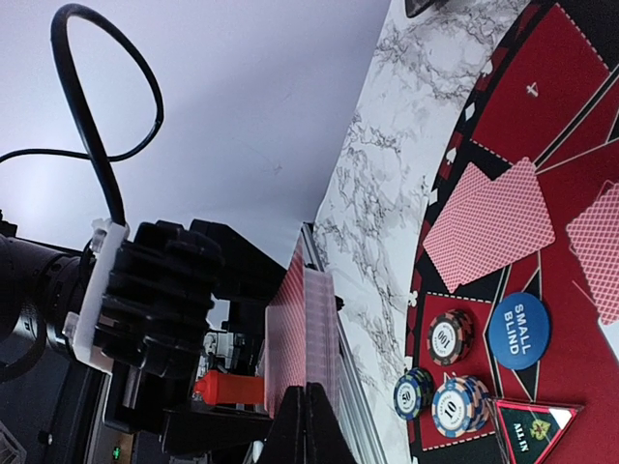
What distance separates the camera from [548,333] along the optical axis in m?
0.148

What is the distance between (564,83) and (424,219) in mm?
174

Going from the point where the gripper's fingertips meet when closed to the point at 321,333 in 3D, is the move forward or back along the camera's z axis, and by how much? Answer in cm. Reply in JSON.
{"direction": "forward", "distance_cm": 2.3}

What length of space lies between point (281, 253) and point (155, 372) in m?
0.690

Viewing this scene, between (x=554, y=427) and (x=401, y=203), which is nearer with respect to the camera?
(x=554, y=427)

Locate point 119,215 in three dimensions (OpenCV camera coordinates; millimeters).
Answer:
(-51, -4, 84)

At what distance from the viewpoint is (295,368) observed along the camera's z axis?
0.401ft

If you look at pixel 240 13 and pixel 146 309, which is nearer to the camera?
pixel 146 309

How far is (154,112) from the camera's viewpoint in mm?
518

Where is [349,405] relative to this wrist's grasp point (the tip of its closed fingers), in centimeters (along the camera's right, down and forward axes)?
(5.7, 16.2, 27.1)

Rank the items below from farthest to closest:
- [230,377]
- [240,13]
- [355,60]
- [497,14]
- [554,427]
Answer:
[230,377]
[355,60]
[240,13]
[497,14]
[554,427]

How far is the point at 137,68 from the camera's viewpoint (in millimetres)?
465

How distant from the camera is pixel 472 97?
24.5 centimetres

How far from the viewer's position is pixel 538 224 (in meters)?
0.173

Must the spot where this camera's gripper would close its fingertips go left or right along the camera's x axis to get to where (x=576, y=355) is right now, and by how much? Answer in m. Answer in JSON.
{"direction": "right", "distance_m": 0.147}

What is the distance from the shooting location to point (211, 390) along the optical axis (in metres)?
0.730

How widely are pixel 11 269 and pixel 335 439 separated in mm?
150

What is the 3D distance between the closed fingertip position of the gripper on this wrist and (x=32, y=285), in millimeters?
139

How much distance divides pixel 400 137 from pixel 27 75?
63.7cm

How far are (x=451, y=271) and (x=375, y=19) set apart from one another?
1.452 feet

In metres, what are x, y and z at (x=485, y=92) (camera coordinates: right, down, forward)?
(0.150, -0.112, 0.230)

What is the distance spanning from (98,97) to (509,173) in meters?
0.602

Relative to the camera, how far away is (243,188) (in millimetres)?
640

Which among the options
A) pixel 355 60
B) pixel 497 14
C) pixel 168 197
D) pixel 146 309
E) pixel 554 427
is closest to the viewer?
pixel 146 309

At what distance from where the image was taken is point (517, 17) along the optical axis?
19.0cm

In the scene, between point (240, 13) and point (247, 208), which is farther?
point (247, 208)

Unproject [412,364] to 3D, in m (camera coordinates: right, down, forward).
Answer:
(0.099, 0.120, 0.269)
